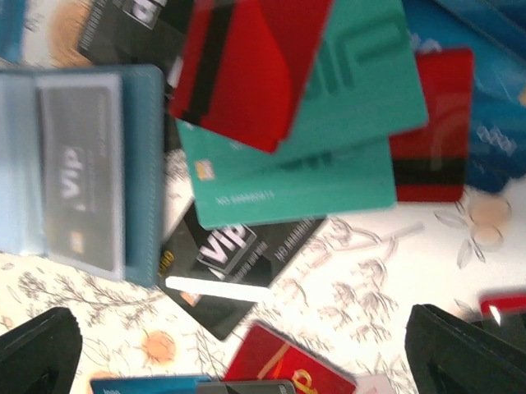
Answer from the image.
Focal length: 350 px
In the image, going from the black Vip card at (241, 254) to the red card at (430, 149), is the direction up or down?

Up.

Pretend the robot grabs the black Vip card at (241, 254) and brings it to the red card at (430, 149). Does the gripper carry it left or right in the frame?

Right.

